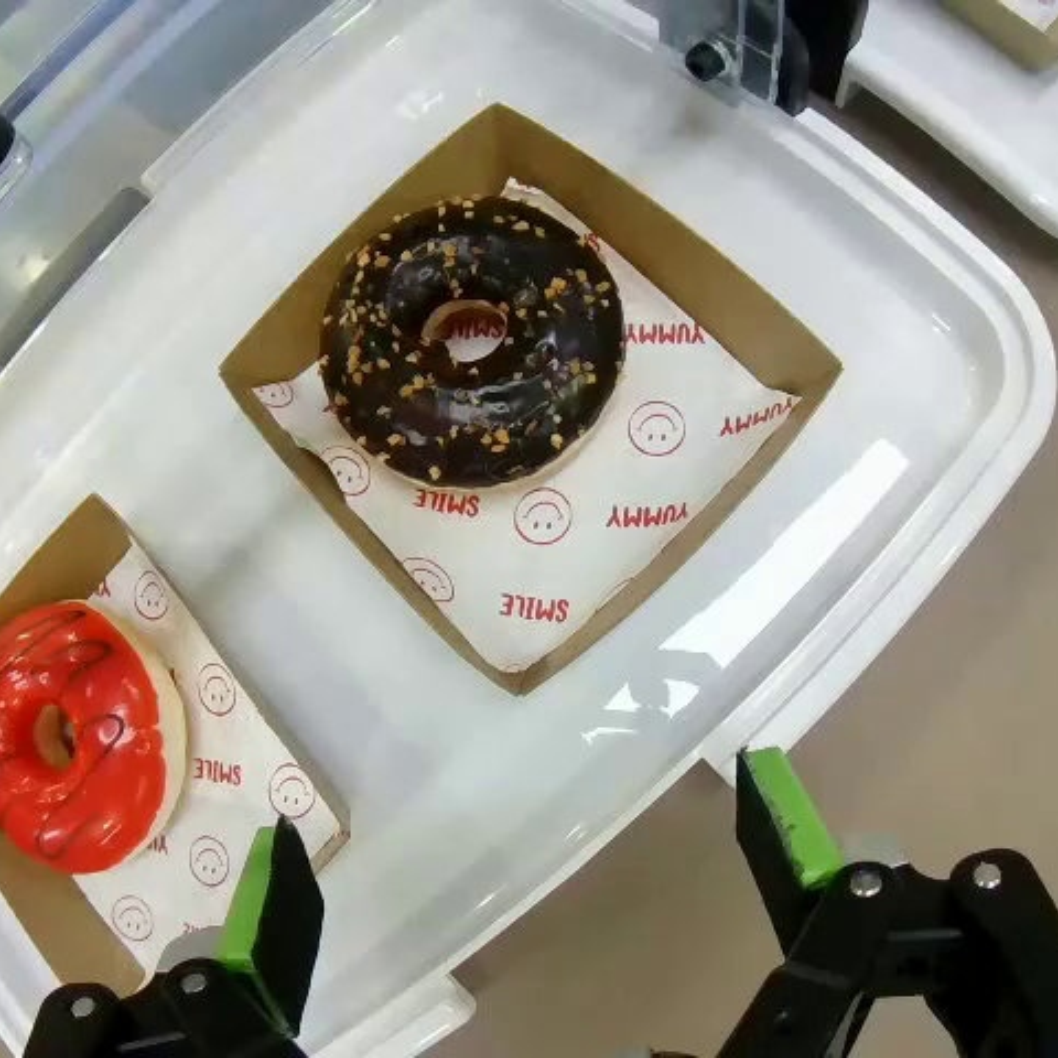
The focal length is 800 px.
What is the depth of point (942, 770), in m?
0.230
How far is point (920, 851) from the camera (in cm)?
22.5
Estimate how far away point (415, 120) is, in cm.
27.6
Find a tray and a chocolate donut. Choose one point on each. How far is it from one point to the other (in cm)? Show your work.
Tray: at (479, 794), depth ≈ 22.7 cm
Chocolate donut: at (486, 419), depth ≈ 22.4 cm
Gap across the image ≈ 10.9 cm
Depth gap = 22.7 − 22.4 = 0.3 cm
Straight-line distance = √(gap across the image² + depth gap²) = √(10.9² + 0.3²) = 10.9 cm
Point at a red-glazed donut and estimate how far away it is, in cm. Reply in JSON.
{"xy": [82, 814], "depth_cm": 22.6}
